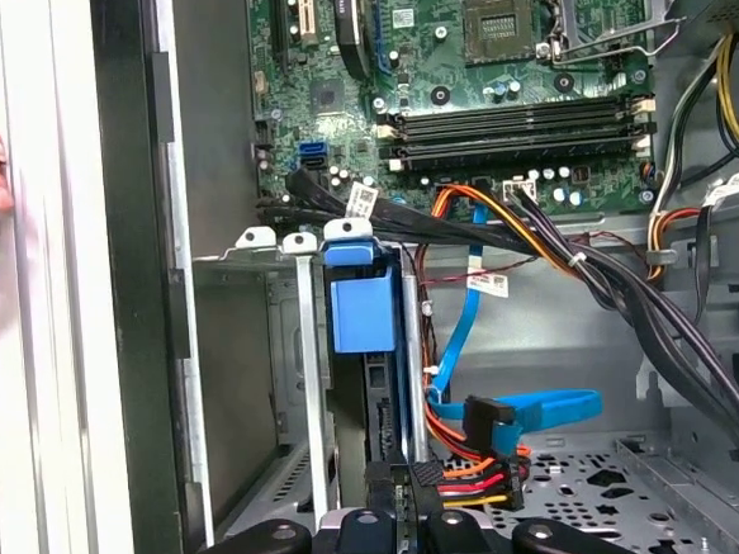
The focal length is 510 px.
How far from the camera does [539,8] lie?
1.026ft

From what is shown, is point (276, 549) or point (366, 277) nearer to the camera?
point (276, 549)

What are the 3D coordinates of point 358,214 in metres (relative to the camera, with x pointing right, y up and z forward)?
(-0.006, 0.031, 0.257)

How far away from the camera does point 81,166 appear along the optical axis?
0.372m

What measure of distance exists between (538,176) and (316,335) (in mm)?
186

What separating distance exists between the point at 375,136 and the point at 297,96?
58 millimetres

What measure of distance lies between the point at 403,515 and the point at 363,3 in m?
0.237

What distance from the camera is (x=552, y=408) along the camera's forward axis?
17.0 centimetres

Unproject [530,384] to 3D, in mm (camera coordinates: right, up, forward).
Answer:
(106, -71, 330)

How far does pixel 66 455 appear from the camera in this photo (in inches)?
14.63

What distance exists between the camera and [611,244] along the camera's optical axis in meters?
0.314

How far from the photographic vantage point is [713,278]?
0.253 meters

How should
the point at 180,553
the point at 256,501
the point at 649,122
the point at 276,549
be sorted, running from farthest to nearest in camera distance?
1. the point at 649,122
2. the point at 256,501
3. the point at 180,553
4. the point at 276,549

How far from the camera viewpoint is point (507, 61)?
31.5cm

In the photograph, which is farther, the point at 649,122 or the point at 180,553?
the point at 649,122

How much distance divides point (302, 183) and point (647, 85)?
21.8cm

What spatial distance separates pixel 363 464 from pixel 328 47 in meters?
0.261

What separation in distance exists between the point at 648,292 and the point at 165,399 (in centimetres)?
21.8

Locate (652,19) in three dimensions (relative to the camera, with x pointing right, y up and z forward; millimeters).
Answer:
(161, 146, 288)

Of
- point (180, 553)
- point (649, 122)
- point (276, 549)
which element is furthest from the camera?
point (649, 122)

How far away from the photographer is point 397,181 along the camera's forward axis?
0.321m

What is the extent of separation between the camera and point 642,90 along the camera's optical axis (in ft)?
1.005

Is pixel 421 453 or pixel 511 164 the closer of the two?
pixel 421 453
